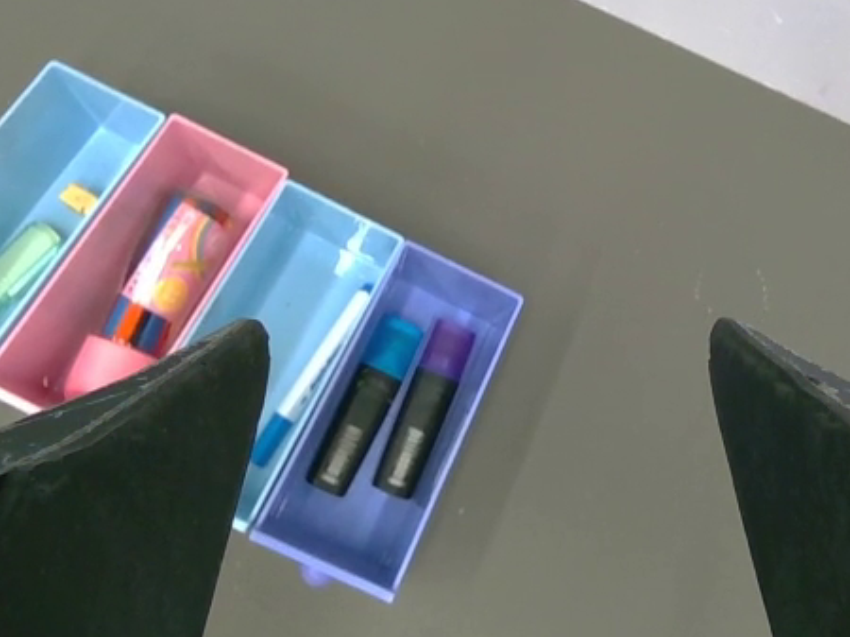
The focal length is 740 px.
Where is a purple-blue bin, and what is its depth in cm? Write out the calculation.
Pixel: (357, 539)
Edges: (313, 583), (463, 267)
Span in pixels = sqrt((463 - 313)^2 + (583 - 267)^2) = 350 px
Real span: about 18.1 cm
Depth = focal length * real span / span in pixels = 740 * 18.1 / 350 = 38.3 cm
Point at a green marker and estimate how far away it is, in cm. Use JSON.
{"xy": [21, 261], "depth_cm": 42.1}
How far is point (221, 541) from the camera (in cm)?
12.4
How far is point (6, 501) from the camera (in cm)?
7.1
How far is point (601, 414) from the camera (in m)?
0.472
